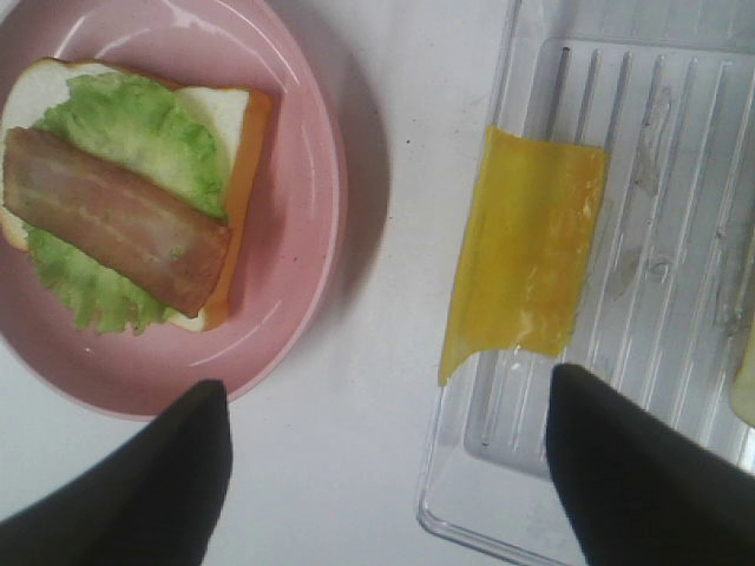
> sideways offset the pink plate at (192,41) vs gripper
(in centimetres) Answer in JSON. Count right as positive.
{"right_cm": -8.1}
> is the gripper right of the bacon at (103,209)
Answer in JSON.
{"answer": true}
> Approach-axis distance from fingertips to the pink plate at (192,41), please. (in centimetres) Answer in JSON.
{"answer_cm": 19.3}
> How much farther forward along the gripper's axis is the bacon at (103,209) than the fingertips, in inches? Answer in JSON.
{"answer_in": 6.4}
